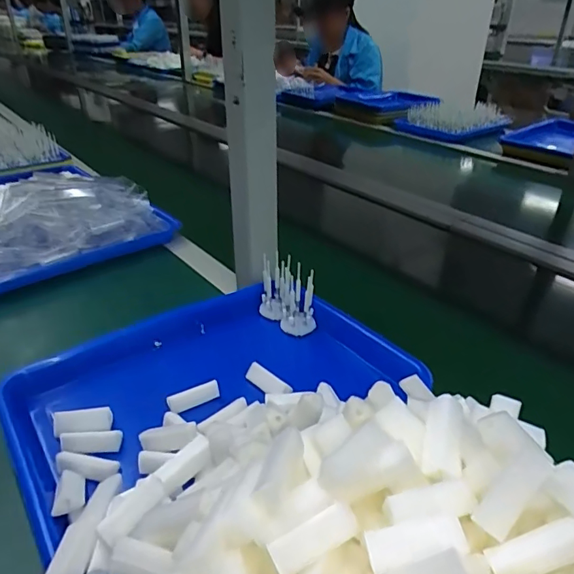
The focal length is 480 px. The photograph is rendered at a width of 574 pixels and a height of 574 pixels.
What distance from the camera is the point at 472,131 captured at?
1.534m

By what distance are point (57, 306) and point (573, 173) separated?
3.902ft

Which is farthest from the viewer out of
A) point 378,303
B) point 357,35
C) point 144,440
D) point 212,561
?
point 357,35

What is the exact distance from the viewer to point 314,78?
2316 mm

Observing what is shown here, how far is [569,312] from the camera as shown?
1435 millimetres

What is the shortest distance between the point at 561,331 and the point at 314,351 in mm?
1234

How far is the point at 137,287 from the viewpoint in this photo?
2.401 feet

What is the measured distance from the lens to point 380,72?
236.6 cm

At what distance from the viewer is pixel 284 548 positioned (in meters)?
0.231

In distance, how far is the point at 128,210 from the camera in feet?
2.627

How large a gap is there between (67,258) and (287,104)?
5.053ft

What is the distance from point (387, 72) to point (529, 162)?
4.111 feet

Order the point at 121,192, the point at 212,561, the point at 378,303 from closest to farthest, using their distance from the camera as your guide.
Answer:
the point at 212,561 < the point at 121,192 < the point at 378,303

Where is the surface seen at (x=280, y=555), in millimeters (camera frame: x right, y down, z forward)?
(-3, 130, 231)

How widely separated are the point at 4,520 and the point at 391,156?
1330 millimetres

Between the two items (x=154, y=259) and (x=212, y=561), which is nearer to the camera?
(x=212, y=561)

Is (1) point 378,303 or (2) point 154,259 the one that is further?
(1) point 378,303

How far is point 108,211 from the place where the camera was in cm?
79.5

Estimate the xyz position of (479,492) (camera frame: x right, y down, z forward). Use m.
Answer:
(0.096, 0.102, 0.238)

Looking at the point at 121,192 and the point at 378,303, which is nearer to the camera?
the point at 121,192

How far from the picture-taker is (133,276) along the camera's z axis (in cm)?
73.7

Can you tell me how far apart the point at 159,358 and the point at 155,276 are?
0.243 meters

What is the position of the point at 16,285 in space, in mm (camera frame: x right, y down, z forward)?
(-388, -2, 686)
